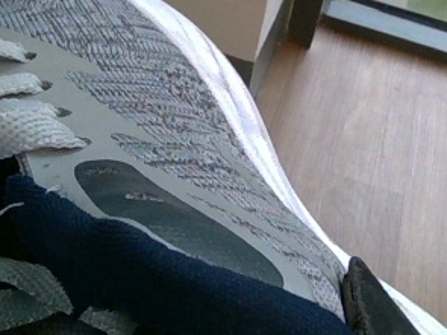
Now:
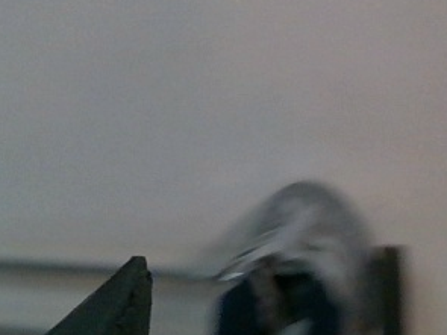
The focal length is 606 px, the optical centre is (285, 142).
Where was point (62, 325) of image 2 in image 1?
on the gripper
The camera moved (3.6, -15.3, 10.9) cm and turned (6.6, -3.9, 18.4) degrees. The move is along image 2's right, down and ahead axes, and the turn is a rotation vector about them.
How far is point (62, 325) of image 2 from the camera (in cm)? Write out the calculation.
Same point in image 1: it moves with the camera, so can't triangulate
Estimated depth: about 7.9 cm
